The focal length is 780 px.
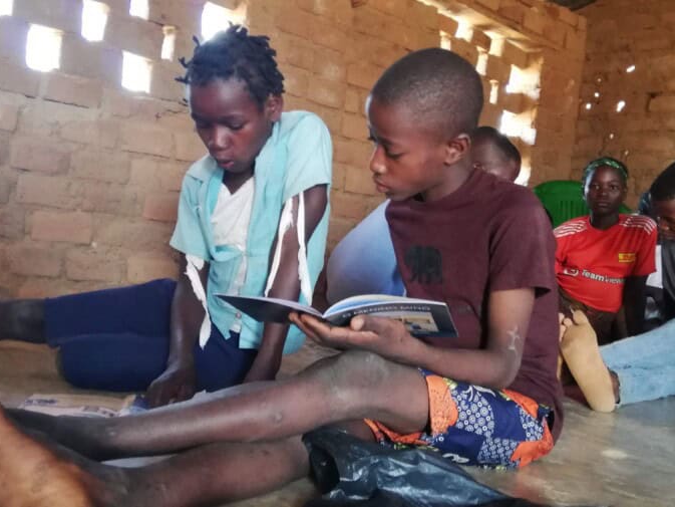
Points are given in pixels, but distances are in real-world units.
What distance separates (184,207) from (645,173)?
5212mm

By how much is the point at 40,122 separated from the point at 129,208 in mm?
573

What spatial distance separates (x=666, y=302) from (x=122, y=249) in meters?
2.57

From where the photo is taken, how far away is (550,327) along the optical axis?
1.77 meters

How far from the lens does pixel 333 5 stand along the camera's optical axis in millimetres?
4563

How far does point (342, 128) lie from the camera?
4.74 metres

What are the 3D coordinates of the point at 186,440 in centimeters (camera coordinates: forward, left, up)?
(134, 26, -32)

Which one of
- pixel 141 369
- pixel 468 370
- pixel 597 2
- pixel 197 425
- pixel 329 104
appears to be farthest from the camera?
pixel 597 2

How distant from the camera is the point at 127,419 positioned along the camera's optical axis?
1313 mm

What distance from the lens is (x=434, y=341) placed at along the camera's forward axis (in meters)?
1.75

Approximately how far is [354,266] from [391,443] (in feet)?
4.18

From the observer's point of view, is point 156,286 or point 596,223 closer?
point 156,286

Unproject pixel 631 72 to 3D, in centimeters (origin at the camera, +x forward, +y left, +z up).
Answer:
(657, -249, 153)

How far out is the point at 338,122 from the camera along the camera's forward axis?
470cm

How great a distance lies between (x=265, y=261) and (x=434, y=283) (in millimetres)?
483

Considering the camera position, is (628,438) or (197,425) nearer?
(197,425)

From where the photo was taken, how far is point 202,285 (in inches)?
84.0

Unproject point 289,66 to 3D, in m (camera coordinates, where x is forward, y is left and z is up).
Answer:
(4.34, 0.27, 1.04)

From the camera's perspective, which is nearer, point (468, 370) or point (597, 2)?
point (468, 370)

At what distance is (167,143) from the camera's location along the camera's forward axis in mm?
3863

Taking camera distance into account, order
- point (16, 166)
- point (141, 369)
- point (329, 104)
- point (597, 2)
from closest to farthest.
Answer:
point (141, 369) → point (16, 166) → point (329, 104) → point (597, 2)

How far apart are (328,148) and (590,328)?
4.43ft

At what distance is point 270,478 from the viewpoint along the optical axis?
150 cm
